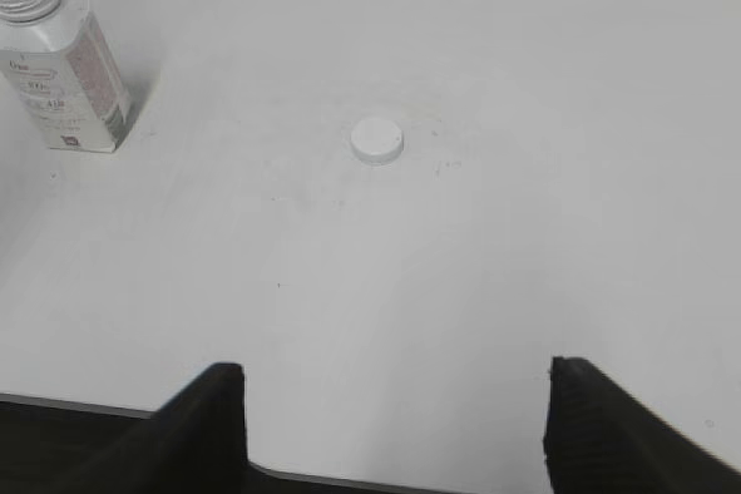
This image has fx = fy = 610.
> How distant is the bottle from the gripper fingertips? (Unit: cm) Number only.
38.4
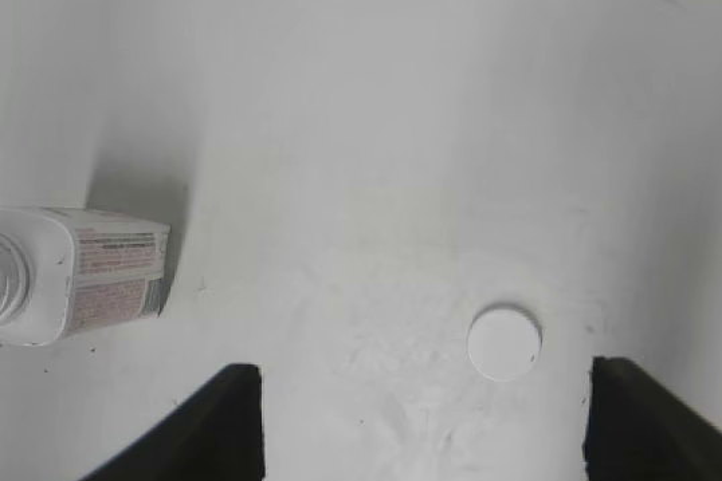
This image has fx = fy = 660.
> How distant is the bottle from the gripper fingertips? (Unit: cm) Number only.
22.8
